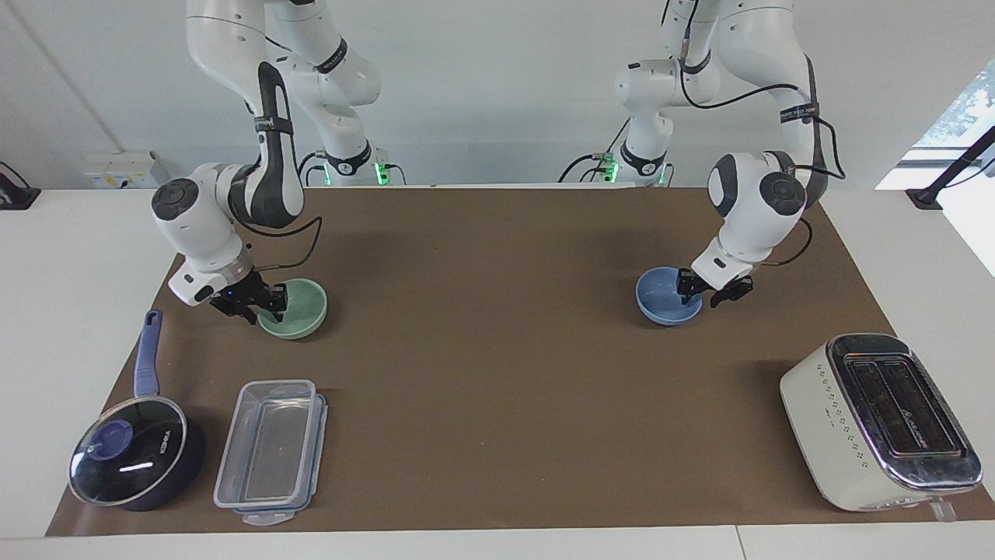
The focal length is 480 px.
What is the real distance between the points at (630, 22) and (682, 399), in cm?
122.5
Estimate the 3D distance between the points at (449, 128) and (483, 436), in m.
1.31
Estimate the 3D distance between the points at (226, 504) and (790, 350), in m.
1.10
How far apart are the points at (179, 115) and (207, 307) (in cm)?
111.0
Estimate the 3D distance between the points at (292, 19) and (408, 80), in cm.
75.7
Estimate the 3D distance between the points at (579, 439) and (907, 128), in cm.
203.7
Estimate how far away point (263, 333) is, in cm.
97.4
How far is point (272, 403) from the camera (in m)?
0.90
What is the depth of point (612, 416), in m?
0.90
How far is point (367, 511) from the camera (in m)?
0.80
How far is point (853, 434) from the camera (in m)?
0.74
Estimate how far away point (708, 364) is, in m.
0.96
